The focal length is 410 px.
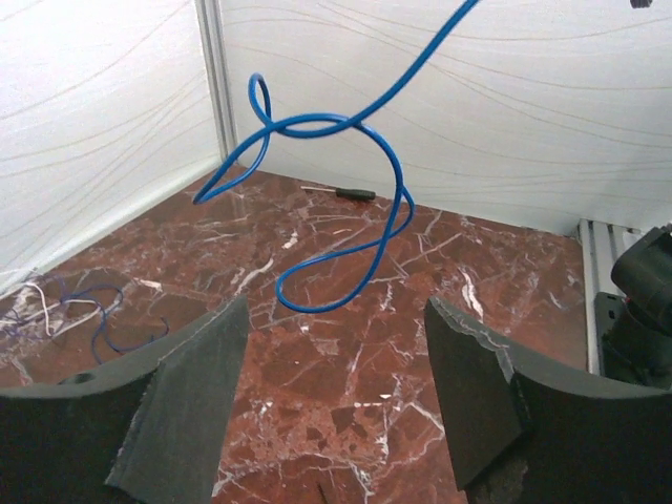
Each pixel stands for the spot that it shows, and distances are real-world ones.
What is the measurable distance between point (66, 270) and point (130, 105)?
0.289m

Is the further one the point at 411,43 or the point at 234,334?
the point at 411,43

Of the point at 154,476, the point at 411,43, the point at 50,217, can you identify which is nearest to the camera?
the point at 154,476

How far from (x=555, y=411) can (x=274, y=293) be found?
0.490 metres

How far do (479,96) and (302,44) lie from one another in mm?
327

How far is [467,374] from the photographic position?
106 mm

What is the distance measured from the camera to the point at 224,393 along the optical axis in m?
0.122

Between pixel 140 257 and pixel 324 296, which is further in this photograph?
pixel 140 257

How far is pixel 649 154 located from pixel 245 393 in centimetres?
65.9

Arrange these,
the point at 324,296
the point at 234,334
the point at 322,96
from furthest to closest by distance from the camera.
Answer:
the point at 322,96
the point at 324,296
the point at 234,334

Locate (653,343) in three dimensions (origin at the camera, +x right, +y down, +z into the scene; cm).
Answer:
(31.9, 9.1, 40.9)

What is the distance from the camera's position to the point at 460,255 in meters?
0.615

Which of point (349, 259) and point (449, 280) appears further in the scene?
point (349, 259)

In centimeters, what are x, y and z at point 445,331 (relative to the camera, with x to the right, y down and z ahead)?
(3.4, 2.4, 12.7)

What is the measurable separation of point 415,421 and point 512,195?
48.2 cm

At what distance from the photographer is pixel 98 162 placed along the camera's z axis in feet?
2.121

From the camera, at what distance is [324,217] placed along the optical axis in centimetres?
70.2

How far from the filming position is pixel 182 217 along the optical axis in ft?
2.295

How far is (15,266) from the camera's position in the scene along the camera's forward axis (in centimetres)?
56.6

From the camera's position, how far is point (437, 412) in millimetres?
404

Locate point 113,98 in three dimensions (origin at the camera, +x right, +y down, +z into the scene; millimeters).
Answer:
(-352, -244, 640)

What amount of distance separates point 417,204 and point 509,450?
68.6cm

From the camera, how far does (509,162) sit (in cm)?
69.4
